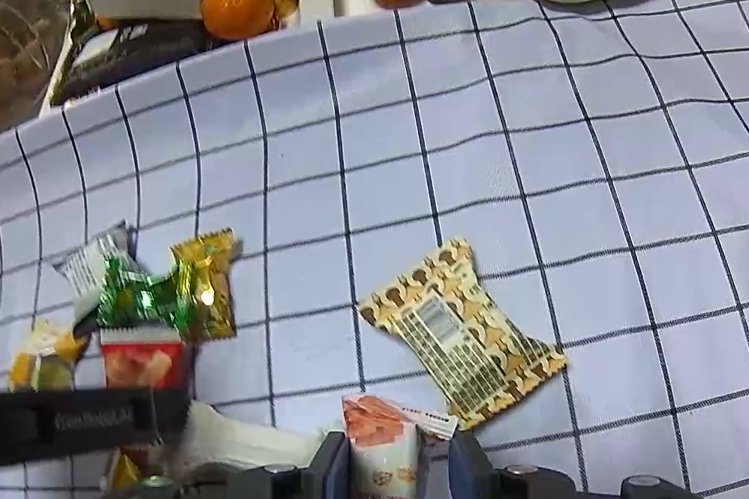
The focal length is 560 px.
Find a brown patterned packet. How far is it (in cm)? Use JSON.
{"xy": [485, 366], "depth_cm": 20.5}
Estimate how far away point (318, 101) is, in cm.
28.4
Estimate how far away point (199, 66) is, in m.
0.275
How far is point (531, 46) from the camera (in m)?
0.267
